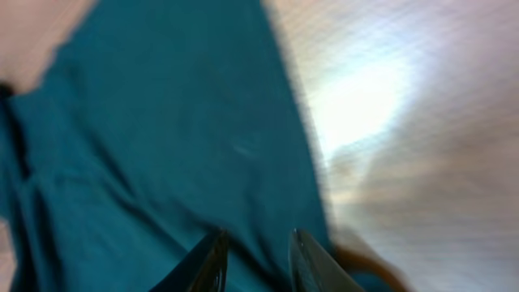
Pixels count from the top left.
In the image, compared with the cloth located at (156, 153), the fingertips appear lower.
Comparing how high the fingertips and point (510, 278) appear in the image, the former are higher.
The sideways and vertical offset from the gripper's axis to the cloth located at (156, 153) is 3.7 inches to the left and 1.5 inches down.
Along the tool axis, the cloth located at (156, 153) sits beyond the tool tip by 5.7 inches.
